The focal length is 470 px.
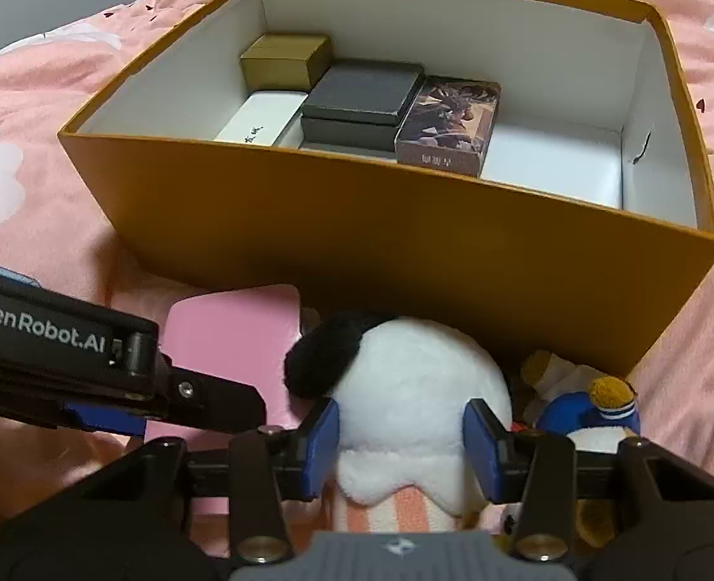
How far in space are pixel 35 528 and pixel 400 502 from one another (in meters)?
0.12

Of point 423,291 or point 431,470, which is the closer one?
point 431,470

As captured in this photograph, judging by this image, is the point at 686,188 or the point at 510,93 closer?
the point at 686,188

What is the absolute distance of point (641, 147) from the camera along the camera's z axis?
0.795ft

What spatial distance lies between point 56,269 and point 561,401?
0.28 m

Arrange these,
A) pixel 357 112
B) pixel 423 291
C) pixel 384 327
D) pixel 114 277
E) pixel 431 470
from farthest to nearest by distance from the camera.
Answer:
pixel 357 112, pixel 114 277, pixel 423 291, pixel 384 327, pixel 431 470

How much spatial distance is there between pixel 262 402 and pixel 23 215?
0.21m

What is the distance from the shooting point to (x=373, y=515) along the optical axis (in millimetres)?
147

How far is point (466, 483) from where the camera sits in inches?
5.80

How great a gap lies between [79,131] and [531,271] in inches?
9.17

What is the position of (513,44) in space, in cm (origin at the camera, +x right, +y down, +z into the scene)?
(10.7, -17.5, 29.1)

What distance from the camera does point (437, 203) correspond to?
0.15 m

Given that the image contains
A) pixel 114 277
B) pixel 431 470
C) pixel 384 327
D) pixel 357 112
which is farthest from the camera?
pixel 357 112

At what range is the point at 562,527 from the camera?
0.192 feet

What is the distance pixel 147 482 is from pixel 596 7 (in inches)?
13.16

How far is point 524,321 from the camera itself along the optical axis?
187 mm

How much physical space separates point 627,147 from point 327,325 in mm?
254

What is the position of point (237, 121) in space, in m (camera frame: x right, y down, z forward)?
(-0.090, -0.124, 0.330)

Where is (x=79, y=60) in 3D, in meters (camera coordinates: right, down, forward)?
(-0.262, -0.210, 0.348)

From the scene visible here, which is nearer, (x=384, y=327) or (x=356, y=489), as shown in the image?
(x=356, y=489)

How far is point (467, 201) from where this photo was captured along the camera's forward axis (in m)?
0.15

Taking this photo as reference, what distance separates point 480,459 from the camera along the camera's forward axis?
4.24 inches

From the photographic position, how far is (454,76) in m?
0.33
